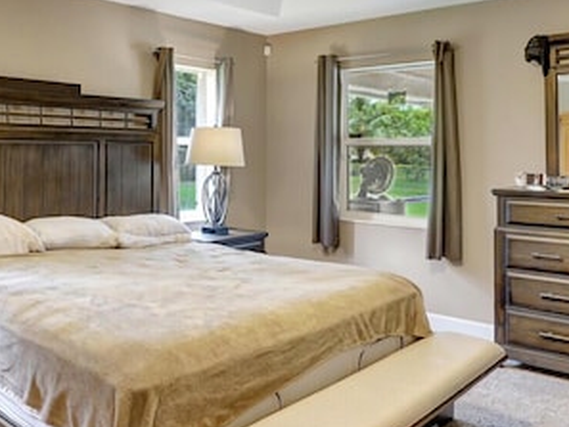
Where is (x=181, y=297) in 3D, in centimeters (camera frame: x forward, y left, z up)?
(252, 44, -35)

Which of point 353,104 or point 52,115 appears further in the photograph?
point 353,104

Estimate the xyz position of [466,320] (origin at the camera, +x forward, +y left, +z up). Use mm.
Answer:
(5032, -1323, -788)

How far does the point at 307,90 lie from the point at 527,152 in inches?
74.6

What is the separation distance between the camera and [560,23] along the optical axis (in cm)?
452

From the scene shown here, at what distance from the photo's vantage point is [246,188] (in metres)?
5.76

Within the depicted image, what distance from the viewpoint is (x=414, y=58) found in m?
5.06

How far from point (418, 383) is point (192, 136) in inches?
109

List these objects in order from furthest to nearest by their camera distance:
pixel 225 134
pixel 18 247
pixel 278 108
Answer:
pixel 278 108 > pixel 225 134 > pixel 18 247

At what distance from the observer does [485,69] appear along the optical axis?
4.81 metres

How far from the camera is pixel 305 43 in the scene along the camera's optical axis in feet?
18.4

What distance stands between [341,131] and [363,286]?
279cm

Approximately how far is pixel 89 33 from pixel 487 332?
12.2ft

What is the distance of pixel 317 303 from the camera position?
2622 millimetres

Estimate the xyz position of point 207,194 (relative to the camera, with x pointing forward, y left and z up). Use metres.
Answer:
(5.28, 0.69, 0.18)

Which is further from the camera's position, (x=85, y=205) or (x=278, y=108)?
(x=278, y=108)

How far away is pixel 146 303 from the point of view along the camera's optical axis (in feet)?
7.82

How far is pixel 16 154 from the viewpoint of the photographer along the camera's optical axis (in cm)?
366

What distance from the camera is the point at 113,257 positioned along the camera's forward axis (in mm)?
3403

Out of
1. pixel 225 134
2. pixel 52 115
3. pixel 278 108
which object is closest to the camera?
pixel 52 115

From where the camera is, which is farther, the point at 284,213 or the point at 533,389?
the point at 284,213

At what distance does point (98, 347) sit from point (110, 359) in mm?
83

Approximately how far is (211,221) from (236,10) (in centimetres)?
179
